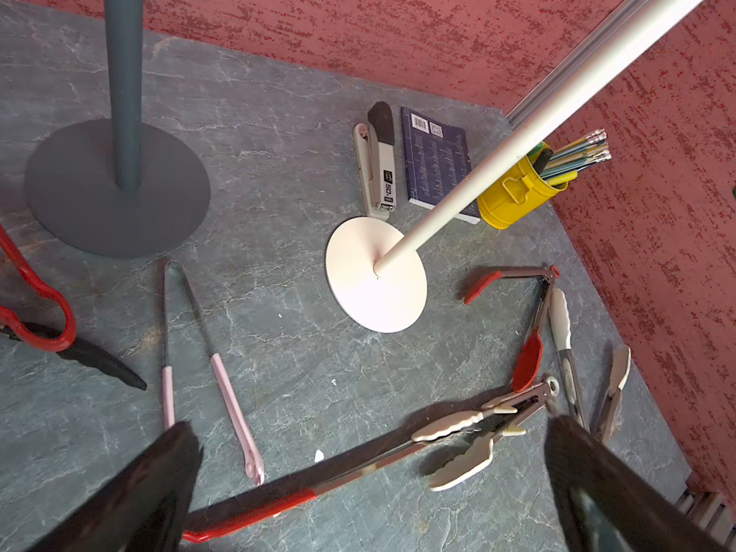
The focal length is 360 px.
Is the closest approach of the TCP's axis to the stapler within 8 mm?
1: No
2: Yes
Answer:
1: No
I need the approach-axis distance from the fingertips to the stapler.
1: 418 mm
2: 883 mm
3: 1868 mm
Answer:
1: 418 mm
